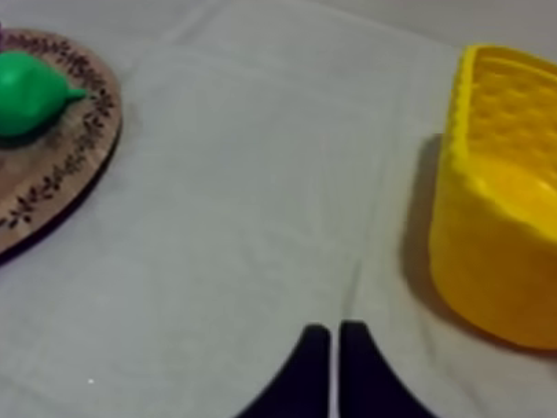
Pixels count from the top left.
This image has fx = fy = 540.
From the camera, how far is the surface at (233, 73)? about 0.485m
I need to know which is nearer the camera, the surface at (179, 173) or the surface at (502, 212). the surface at (502, 212)
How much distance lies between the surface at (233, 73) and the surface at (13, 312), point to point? about 0.296m
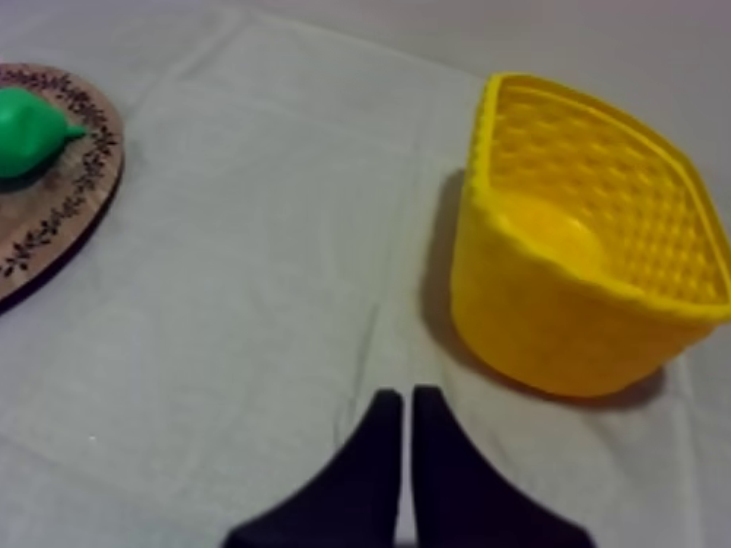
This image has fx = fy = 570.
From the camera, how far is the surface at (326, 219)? about 0.393m
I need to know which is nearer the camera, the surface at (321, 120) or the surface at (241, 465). the surface at (241, 465)
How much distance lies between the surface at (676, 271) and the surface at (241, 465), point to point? about 0.304m
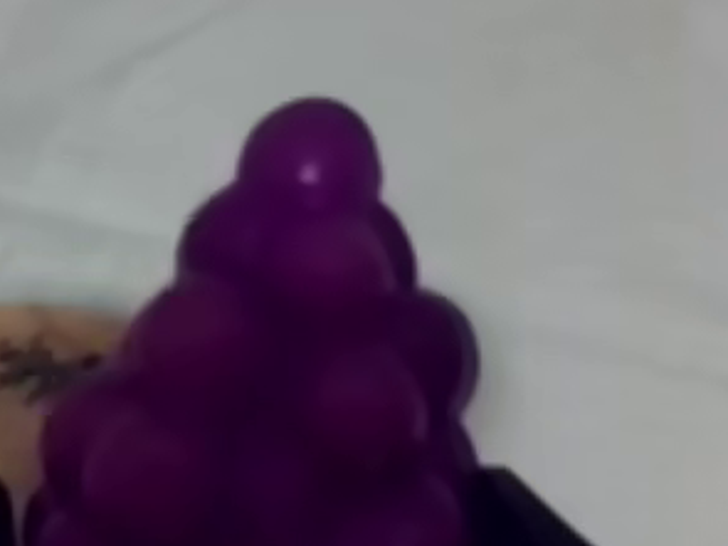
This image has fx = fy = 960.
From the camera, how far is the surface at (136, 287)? about 0.323m
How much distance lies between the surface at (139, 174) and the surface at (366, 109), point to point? about 0.085m
